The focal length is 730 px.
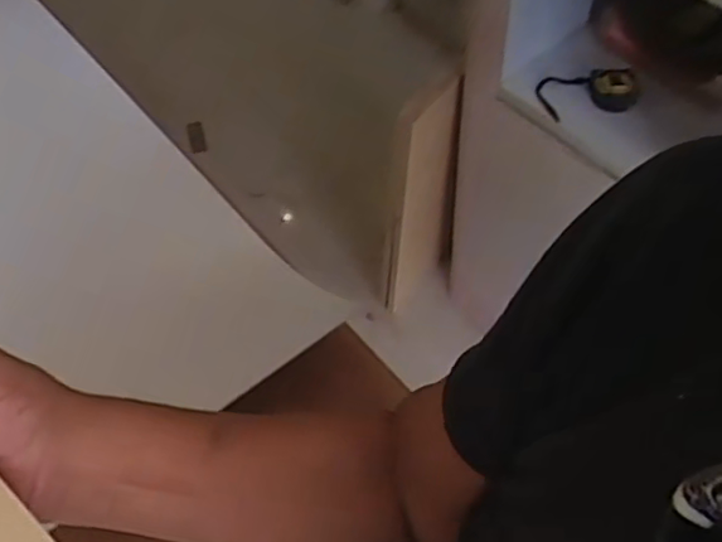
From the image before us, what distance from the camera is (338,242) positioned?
2204mm

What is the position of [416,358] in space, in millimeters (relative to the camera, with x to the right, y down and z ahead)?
(125, 198, 1650)

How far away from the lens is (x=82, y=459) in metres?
0.355

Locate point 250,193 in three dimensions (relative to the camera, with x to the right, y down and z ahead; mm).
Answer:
(-314, -220, 2070)

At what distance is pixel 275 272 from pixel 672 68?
67.6 cm

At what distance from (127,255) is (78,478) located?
70.9cm

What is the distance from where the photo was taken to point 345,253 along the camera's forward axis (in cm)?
220.8

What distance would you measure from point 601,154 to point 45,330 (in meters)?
0.900

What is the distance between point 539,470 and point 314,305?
2.825 feet

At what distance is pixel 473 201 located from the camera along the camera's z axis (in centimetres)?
159.8

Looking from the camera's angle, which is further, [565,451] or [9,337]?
[9,337]

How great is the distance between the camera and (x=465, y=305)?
1.888 m

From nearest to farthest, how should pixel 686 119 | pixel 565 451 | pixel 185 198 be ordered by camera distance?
pixel 565 451 → pixel 185 198 → pixel 686 119

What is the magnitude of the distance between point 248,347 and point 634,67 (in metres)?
0.757

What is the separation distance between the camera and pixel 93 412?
36.8 cm

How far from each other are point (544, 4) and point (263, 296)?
666 millimetres

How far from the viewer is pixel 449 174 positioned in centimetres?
153.0

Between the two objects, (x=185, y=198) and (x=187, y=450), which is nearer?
(x=187, y=450)

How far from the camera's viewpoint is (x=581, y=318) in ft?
0.940

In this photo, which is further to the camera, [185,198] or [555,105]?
[555,105]

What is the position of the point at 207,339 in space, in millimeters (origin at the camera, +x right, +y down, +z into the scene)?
(-239, 107, 1133)

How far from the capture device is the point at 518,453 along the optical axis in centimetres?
31.1

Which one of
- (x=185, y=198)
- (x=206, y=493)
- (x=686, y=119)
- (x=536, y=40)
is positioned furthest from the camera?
(x=536, y=40)
